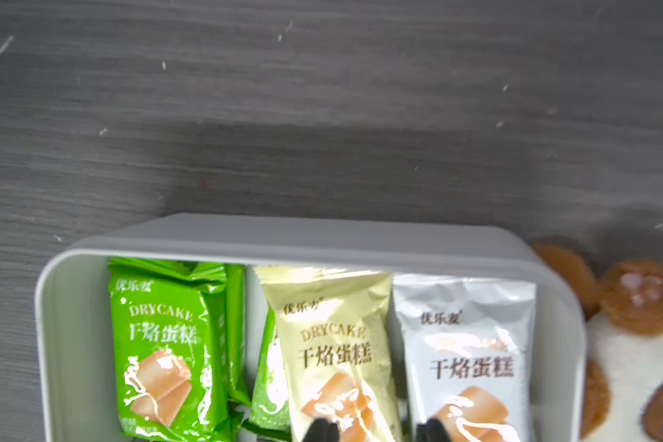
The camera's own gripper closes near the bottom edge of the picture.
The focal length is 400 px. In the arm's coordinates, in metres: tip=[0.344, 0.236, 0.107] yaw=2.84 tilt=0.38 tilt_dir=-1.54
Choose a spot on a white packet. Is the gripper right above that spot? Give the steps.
White packet: at (463, 318)
Where the gripper would land: (412, 331)
Error right in the image ~ 0.019 m
Error up in the image ~ 0.006 m
Image right, in the arm's axes = (cos(yaw), sin(yaw)) = (cos(2.84), sin(2.84)) = (-0.955, 0.297)
Image up, in the arm's axes = (-sin(yaw), cos(yaw)) = (-0.297, -0.955)
Move = error right * image right + error up * image up = 0.019 * (-0.955, 0.297) + 0.006 * (-0.297, -0.955) = (-0.020, 0.000) m
New position = tip + move = (0.344, 0.236) + (-0.020, 0.000) = (0.324, 0.236) m
Length of the move = sqrt((-0.020)**2 + 0.000**2) = 0.02000 m
Lined up (within 0.02 m)? 0.02000 >= 0.02, so no
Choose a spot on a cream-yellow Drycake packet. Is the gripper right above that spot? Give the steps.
Cream-yellow Drycake packet: at (331, 305)
Where the gripper would land: (412, 331)
Error right in the image ~ -0.032 m
Error up in the image ~ 0.009 m
Image right, in the arm's axes = (cos(yaw), sin(yaw)) = (cos(2.84), sin(2.84)) = (-0.955, 0.297)
Image up, in the arm's axes = (-sin(yaw), cos(yaw)) = (-0.297, -0.955)
Move = error right * image right + error up * image up = -0.032 * (-0.955, 0.297) + 0.009 * (-0.297, -0.955) = (0.028, -0.018) m
New position = tip + move = (0.344, 0.236) + (0.028, -0.018) = (0.372, 0.218) m
Length of the move = sqrt(0.028**2 + (-0.018)**2) = 0.033 m
Lined up (within 0.02 m)? 0.033 >= 0.02, so no
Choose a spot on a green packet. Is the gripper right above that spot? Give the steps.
Green packet: at (167, 311)
Where the gripper would land: (412, 331)
Error right in the image ~ -0.097 m
Error up in the image ~ 0.004 m
Image right, in the arm's axes = (cos(yaw), sin(yaw)) = (cos(2.84), sin(2.84)) = (-0.955, 0.297)
Image up, in the arm's axes = (-sin(yaw), cos(yaw)) = (-0.297, -0.955)
Move = error right * image right + error up * image up = -0.097 * (-0.955, 0.297) + 0.004 * (-0.297, -0.955) = (0.091, -0.033) m
New position = tip + move = (0.344, 0.236) + (0.091, -0.033) = (0.435, 0.203) m
Length of the move = sqrt(0.091**2 + (-0.033)**2) = 0.097 m
Lined up (within 0.02 m)? 0.097 >= 0.02, so no
